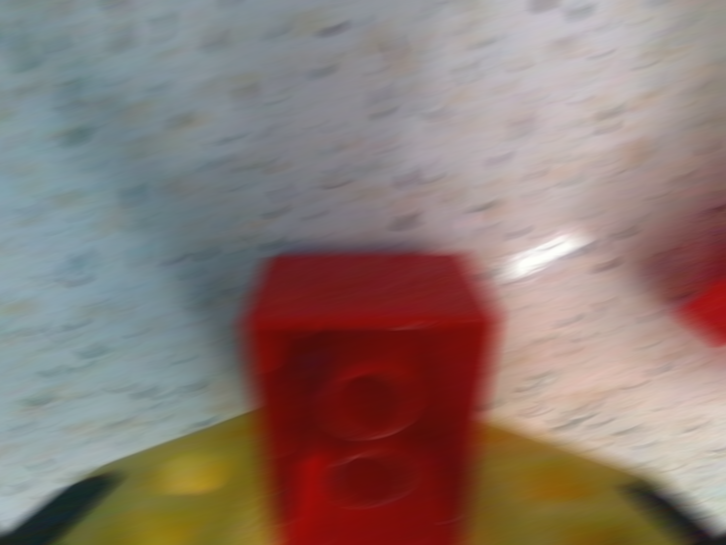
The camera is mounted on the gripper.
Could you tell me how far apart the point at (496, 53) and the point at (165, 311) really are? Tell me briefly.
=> approx 2.7 inches
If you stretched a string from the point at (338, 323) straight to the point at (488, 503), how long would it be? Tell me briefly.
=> About 1.3 inches apart.
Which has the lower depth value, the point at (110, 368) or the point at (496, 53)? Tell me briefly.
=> The point at (496, 53) is nearer the lens.
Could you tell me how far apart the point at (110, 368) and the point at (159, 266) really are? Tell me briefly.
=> The distance is about 1.0 inches.
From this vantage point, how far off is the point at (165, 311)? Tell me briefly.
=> Close to 3.1 inches.
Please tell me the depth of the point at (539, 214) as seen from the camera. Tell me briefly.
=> Looks like 2.9 inches.
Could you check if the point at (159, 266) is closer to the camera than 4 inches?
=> Yes
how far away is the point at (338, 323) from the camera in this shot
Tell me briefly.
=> The camera is 2.3 inches from the point at (338, 323).
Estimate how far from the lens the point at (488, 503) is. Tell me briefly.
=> The depth is 2.5 inches.
